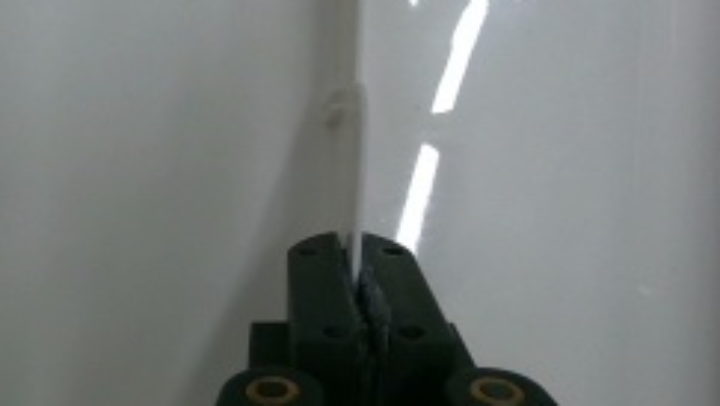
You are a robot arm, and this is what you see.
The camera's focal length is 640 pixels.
**What's the distance from my viewpoint to the spot at pixel x=188, y=28? Reply in plain English.**
The picture puts the spot at pixel x=188, y=28 at a depth of 18.0 cm.

**What depth does the camera see the spot at pixel x=200, y=288 at? Reply in plain English.**
The camera sees the spot at pixel x=200, y=288 at a depth of 17.6 cm.

**Please report the distance between the lens and the spot at pixel x=365, y=28. Reply in plain English.**
The estimated depth of the spot at pixel x=365, y=28 from the camera is 18.7 cm.

**I'd like the distance from the camera to the spot at pixel x=202, y=185. Reply in plain English.**
The spot at pixel x=202, y=185 lies at roughly 17.8 cm from the camera.

**Please report the distance between the lens and the spot at pixel x=63, y=108. Reply in plain English.**
The distance between the lens and the spot at pixel x=63, y=108 is 17.4 cm.

**Compute the depth of the spot at pixel x=232, y=63 in camera coordinates. Reply in plain English.**
Seen from the camera, the spot at pixel x=232, y=63 lies at a depth of 18.1 cm.

